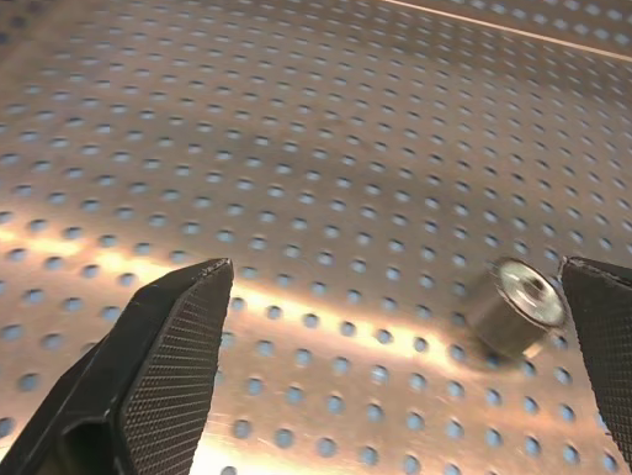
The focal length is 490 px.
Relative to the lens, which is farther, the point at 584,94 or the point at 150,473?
the point at 584,94

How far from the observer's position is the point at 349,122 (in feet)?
0.96

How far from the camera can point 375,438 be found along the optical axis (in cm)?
19.6

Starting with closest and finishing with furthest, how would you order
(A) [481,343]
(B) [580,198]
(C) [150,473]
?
(C) [150,473]
(A) [481,343]
(B) [580,198]

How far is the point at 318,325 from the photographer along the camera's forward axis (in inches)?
8.61

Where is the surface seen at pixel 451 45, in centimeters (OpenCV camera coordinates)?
(9.9, -14.1, 34.7)

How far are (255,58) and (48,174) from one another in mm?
142

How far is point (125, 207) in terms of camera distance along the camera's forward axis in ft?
0.79

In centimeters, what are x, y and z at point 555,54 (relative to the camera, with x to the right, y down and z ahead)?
(18.4, -14.0, 36.0)

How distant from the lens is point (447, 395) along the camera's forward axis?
8.21 inches

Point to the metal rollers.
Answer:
(511, 306)

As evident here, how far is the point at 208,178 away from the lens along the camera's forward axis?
0.26m

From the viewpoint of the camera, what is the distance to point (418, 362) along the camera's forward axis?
21.5cm

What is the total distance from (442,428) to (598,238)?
0.490ft

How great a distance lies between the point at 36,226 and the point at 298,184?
0.13 meters

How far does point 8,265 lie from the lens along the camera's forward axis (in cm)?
21.7

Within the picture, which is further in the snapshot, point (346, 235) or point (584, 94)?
point (584, 94)

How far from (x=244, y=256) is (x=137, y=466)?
0.17 m
